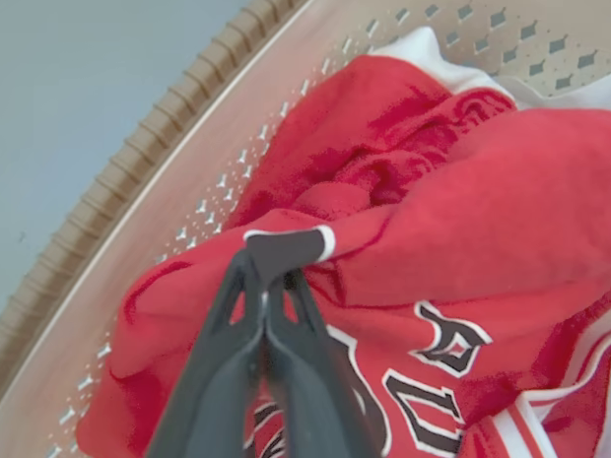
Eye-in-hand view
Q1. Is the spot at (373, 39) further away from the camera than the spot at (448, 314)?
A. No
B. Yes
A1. B

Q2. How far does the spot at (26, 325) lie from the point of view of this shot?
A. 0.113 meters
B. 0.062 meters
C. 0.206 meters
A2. A

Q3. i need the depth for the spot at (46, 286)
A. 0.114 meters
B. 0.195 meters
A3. A

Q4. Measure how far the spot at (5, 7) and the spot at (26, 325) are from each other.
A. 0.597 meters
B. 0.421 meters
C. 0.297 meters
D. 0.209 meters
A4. C

